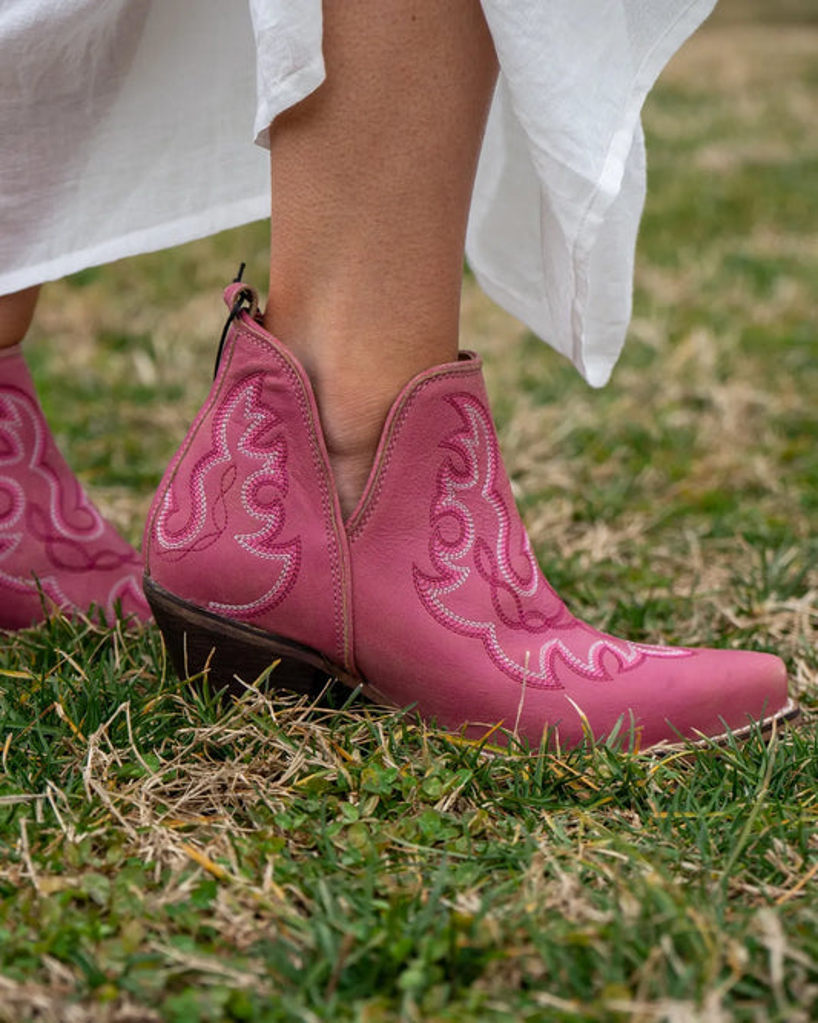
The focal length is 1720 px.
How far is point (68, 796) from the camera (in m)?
0.706
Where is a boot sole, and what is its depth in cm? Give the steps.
Position in the image: (306, 664)
Opposite edges: (163, 636), (794, 719)
Size in the image = sqrt((794 - 163)^2 + (719 - 636)^2) = 636 px
Physical size ≈ 28.0 cm
Depth = focal length * physical size / size in the image = 1720 * 28.0 / 636 = 75.7 cm
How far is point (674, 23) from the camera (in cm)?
73.8
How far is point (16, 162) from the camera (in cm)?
79.6
